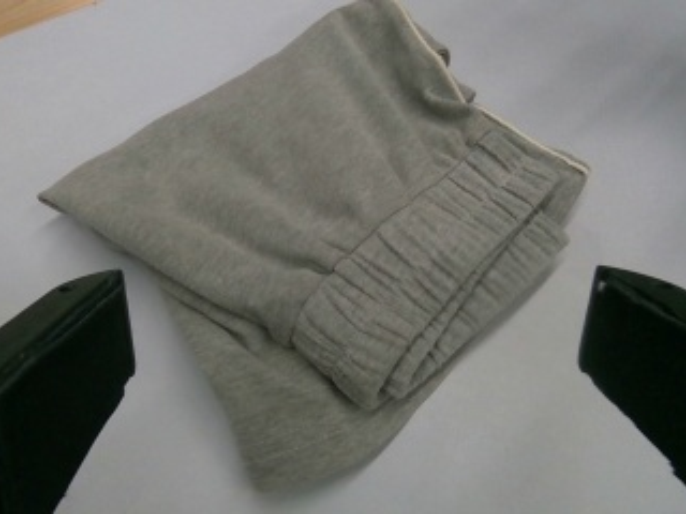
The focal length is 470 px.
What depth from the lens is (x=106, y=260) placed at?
21.8 cm

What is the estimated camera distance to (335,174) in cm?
22.1

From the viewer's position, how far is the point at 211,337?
182mm

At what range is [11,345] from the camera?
60 millimetres

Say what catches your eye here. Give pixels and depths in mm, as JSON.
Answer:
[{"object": "garment", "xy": [335, 247], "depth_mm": 198}]

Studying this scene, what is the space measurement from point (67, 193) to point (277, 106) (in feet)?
0.383

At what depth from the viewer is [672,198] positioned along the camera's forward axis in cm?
28.2

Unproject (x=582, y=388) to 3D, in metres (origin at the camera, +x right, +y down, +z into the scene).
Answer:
(0.104, 0.058, 0.212)

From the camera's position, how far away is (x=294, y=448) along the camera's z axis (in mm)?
167

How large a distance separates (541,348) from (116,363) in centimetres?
19.4

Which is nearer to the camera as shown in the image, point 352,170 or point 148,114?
point 352,170

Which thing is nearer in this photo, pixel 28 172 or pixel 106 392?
pixel 106 392

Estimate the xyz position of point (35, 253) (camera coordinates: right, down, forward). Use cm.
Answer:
(-15.0, -0.2, 21.5)

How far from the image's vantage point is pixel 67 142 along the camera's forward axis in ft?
0.835

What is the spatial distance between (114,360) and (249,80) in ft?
0.739

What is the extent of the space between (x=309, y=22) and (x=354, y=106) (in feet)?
0.422

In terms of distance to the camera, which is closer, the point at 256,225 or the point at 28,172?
the point at 256,225

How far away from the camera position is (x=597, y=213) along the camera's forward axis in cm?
27.0
